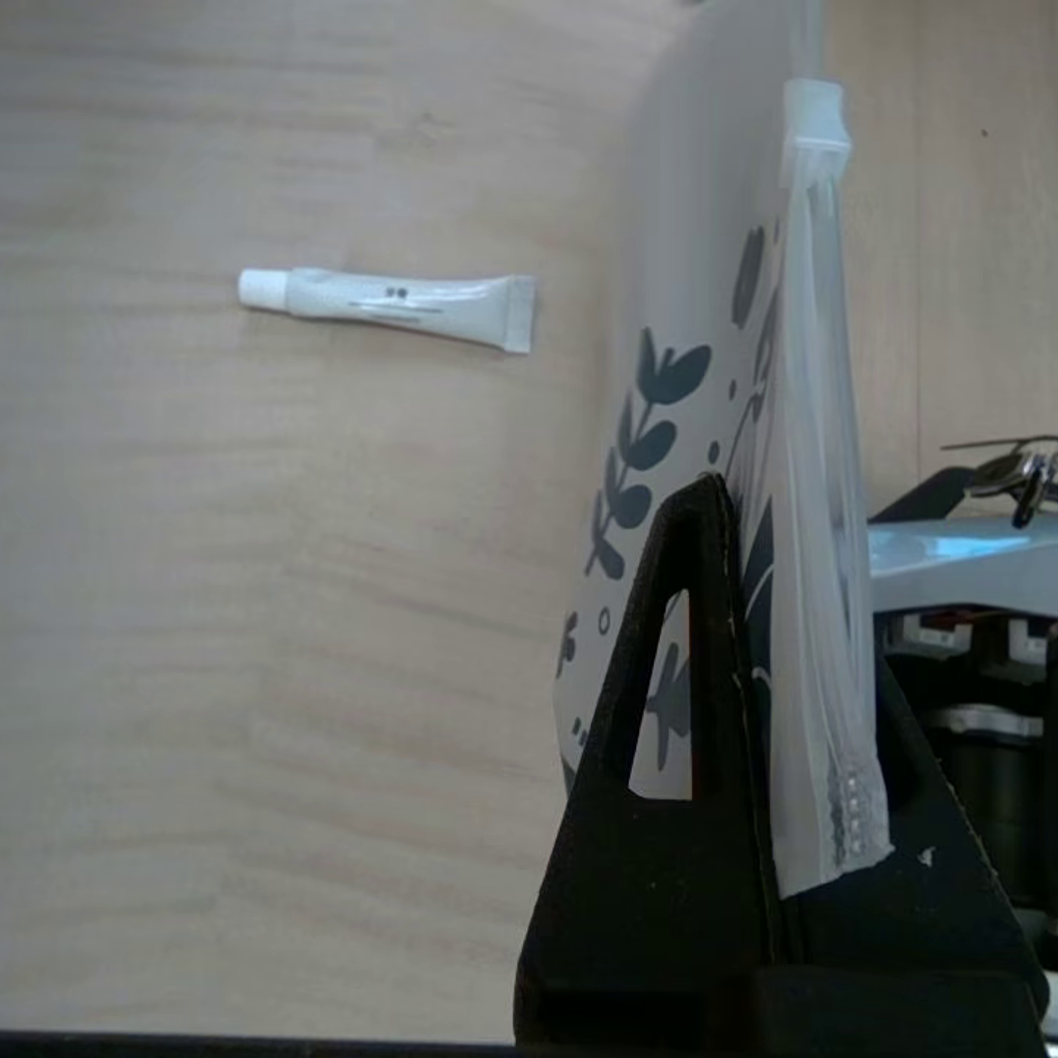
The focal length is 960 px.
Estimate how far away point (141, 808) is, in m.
0.210
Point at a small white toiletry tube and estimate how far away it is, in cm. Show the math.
Pixel: (390, 300)
Endpoints: (237, 285), (534, 316)
Size in pixels = √((534 − 237)² + (316 − 285)²) = 299 px
Physical size ≈ 7.6 cm
Depth = focal length × physical size ÷ size in pixels = 960 × 7.6 ÷ 299 = 24.4 cm
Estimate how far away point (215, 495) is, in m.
0.234
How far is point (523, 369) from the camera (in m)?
0.254
